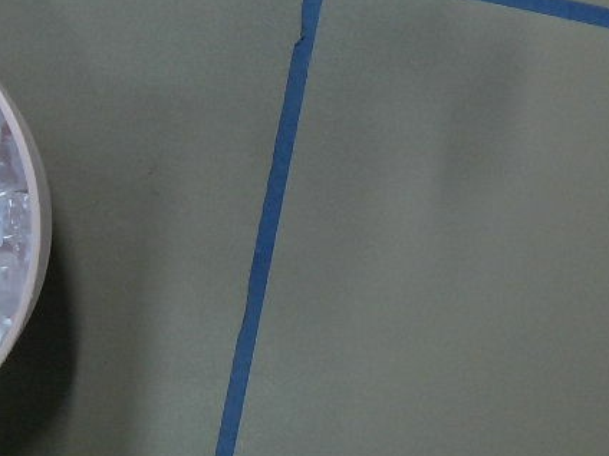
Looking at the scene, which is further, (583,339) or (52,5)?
(583,339)

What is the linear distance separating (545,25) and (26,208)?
0.921 ft

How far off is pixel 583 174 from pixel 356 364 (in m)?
0.163

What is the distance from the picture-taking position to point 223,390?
0.364m

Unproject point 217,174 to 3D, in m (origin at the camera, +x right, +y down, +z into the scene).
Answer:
(-0.047, -0.029, 0.357)

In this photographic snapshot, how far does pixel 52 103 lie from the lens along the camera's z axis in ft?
1.147

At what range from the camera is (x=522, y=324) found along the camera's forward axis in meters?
0.370

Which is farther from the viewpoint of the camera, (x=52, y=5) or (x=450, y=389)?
(x=450, y=389)

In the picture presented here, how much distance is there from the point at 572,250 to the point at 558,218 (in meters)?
0.020

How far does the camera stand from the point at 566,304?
14.60 inches

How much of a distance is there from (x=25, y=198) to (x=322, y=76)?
16.2 centimetres

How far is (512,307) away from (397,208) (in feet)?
0.280

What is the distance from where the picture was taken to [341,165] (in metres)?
0.360

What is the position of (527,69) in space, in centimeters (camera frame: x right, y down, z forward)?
(12.0, -8.6, 36.2)

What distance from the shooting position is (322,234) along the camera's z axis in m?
0.362

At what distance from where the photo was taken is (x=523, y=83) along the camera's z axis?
362 millimetres

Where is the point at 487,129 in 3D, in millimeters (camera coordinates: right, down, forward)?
(99, -53, 363)

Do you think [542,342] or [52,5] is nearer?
[52,5]

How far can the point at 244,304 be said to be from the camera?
36.2cm

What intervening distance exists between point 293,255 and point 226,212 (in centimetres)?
4.3

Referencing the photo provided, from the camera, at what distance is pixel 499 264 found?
1.206 feet
